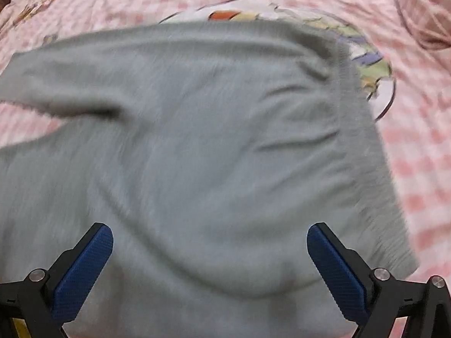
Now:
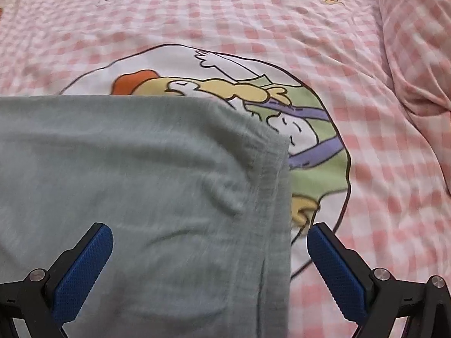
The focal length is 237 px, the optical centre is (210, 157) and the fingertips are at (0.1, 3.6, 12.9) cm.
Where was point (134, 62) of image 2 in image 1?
[222, 7]
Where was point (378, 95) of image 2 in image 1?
[401, 34]
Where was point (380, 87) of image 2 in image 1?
[401, 30]
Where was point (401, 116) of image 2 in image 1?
[419, 49]
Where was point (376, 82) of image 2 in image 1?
[398, 28]
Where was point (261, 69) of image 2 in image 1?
[318, 15]
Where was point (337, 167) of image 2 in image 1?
[382, 68]
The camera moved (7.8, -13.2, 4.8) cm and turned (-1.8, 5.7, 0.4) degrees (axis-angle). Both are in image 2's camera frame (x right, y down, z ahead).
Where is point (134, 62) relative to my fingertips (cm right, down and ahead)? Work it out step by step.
Match in image 1: (222, 7)
Lens distortion: too large to triangulate
Depth by eye ≈ 26.1 cm
Right of the camera ≈ -9.3 cm
Down from the camera ≈ -11.6 cm
Offset = (right, down, depth) - fingertips = (-9.3, -11.6, 26.1) - (0.1, 3.6, 12.9) = (-9.4, -15.2, 13.2) cm
Is that point where the fingertips would close? no
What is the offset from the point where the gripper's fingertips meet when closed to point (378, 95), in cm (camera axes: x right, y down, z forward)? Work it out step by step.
Match in image 1: (401, 34)
Lens distortion: too large to triangulate
Depth by eye ≈ 21.8 cm
Right of the camera ≈ 19.6 cm
Down from the camera ≈ -7.2 cm
Offset = (right, down, depth) - fingertips = (19.6, -7.2, 21.8) - (0.1, 3.6, 12.9) = (19.5, -10.8, 8.9) cm
Is that point where the fingertips would close? no
